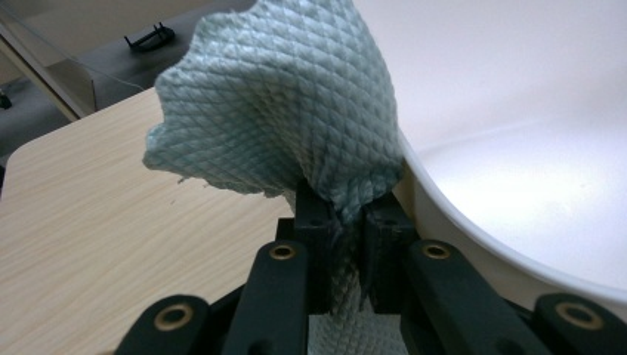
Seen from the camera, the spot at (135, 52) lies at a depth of 1966 mm.
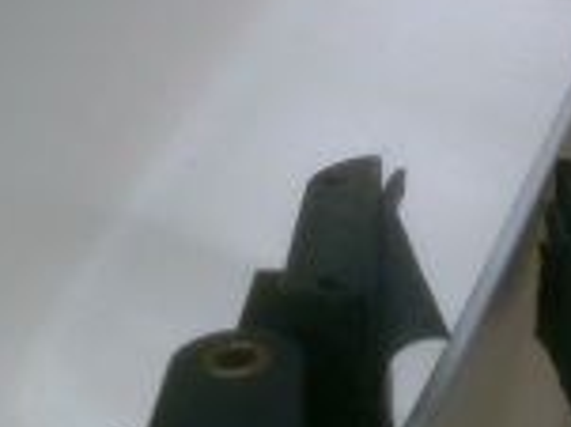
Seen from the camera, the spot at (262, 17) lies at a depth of 311 mm.
